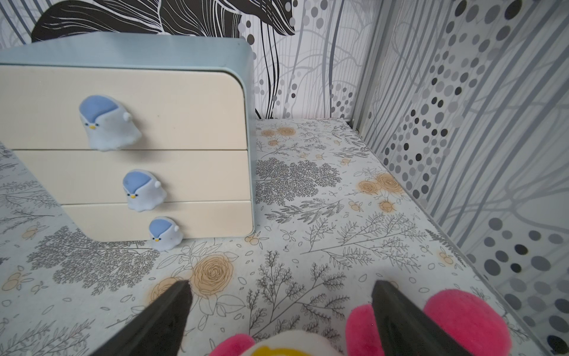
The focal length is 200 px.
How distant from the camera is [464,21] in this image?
27.4 centimetres

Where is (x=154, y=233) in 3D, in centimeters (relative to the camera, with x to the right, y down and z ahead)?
(-12.3, 5.0, 19.1)

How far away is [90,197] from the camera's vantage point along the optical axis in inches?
6.85

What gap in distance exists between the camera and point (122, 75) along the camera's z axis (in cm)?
12.0

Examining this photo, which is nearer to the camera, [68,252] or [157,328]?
[157,328]

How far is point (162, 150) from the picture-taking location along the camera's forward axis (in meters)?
0.152

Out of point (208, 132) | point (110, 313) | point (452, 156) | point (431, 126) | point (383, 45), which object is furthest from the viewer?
point (383, 45)

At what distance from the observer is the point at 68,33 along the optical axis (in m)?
0.346

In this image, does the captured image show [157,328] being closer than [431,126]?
Yes

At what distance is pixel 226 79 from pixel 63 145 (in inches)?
5.08

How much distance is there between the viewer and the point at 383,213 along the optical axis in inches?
10.58

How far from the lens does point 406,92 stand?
1.222ft

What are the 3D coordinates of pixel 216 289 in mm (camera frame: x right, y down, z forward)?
(-61, 97, 187)

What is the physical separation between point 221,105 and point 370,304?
8.01 inches

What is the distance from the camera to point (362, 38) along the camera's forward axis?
16.50 inches

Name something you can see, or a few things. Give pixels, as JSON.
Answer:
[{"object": "pink striped plush toy", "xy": [461, 320]}]

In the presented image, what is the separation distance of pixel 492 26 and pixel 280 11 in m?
0.317

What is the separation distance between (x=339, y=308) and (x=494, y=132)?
0.922ft
